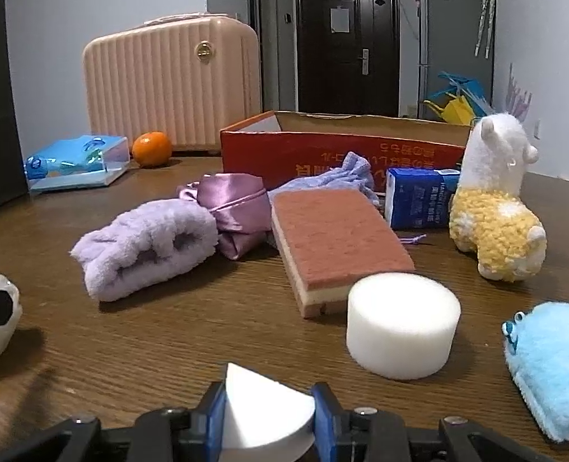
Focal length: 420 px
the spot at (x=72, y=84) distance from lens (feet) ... 10.0
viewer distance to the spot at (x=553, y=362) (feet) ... 0.5
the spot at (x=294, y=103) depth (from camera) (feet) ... 15.8
